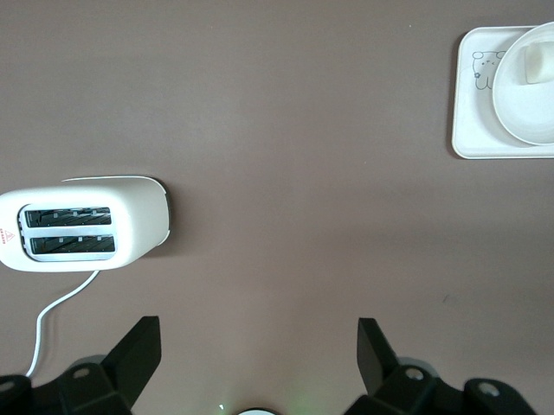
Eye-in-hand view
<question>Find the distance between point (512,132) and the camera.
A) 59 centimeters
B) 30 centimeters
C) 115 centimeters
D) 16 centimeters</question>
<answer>A) 59 centimeters</answer>
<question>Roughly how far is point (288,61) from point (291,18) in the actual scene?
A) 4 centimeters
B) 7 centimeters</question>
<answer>B) 7 centimeters</answer>
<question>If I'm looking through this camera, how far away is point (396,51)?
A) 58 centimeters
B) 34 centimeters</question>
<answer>A) 58 centimeters</answer>
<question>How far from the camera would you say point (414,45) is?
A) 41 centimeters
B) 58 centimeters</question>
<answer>B) 58 centimeters</answer>
